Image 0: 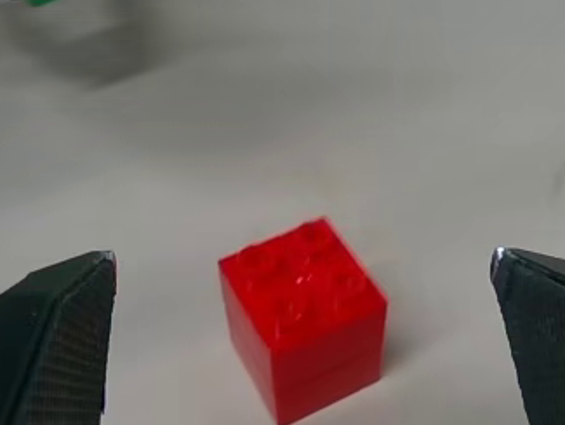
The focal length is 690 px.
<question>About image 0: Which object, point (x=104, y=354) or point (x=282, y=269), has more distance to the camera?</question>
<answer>point (x=282, y=269)</answer>
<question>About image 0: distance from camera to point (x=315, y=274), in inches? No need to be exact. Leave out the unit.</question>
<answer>6</answer>
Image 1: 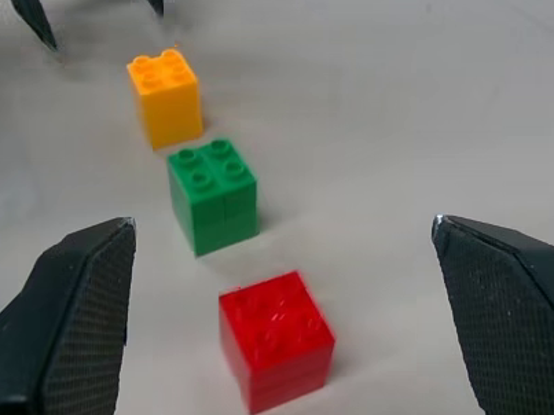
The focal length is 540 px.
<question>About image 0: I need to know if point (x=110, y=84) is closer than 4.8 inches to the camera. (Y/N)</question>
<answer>N</answer>
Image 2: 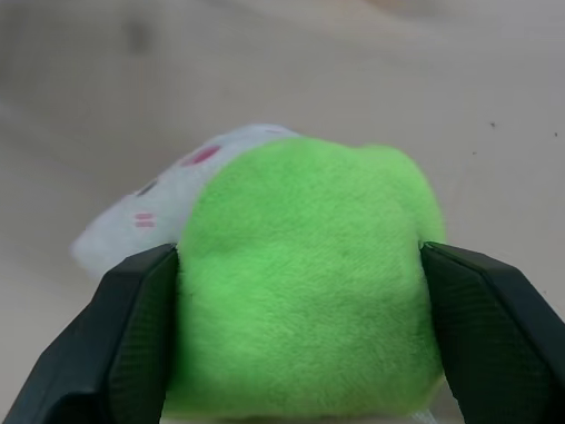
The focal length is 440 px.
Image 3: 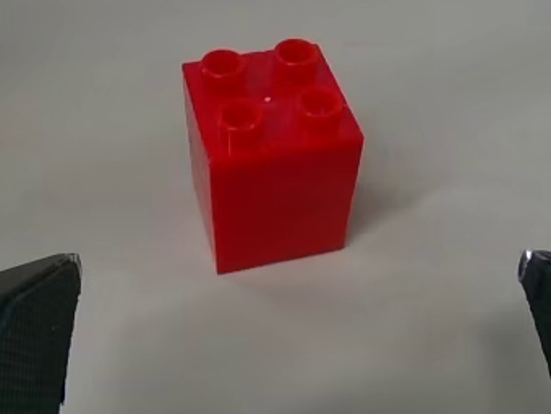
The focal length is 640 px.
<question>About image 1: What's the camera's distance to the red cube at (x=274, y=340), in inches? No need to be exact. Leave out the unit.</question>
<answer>7</answer>
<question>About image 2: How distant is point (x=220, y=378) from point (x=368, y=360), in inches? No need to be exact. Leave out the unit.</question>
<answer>1</answer>
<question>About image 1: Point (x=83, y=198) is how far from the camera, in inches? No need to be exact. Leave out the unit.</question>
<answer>10</answer>
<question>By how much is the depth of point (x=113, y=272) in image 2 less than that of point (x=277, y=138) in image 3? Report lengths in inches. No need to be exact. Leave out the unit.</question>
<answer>2</answer>
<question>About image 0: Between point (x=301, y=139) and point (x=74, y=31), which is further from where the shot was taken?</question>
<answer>point (x=74, y=31)</answer>
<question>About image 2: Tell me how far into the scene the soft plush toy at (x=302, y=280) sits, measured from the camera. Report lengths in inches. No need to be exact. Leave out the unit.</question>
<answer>3</answer>
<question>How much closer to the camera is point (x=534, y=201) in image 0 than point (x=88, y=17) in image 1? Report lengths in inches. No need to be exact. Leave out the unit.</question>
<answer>6</answer>
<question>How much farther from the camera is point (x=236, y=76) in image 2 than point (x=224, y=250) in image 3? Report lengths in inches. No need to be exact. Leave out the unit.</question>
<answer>2</answer>
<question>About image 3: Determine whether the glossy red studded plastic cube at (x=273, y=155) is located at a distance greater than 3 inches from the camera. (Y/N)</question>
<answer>Y</answer>
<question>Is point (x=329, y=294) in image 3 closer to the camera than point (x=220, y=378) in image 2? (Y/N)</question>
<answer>N</answer>
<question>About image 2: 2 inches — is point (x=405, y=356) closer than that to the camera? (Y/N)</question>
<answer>N</answer>
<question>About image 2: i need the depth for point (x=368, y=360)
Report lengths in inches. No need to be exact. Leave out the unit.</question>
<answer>3</answer>
